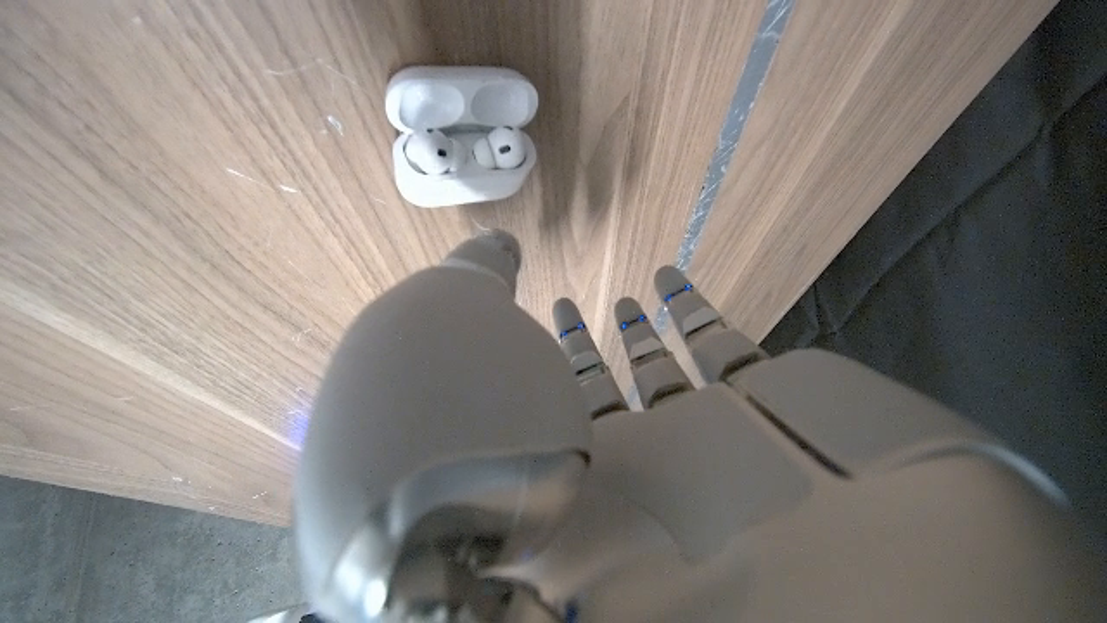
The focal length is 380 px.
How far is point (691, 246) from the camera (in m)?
0.326
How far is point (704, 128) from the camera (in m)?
0.228
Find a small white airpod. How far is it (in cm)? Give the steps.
Pixel: (433, 149)
Edges: (403, 151), (462, 151)
Apparent size = 462 - 403 = 59 px
Actual size ≈ 2.3 cm
Distance from the camera = focal length × actual size / apparent size = 380 × 2.3 / 59 = 14.8 cm
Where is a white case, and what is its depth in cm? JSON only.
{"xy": [462, 101], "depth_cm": 14.1}
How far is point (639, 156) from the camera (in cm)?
22.5
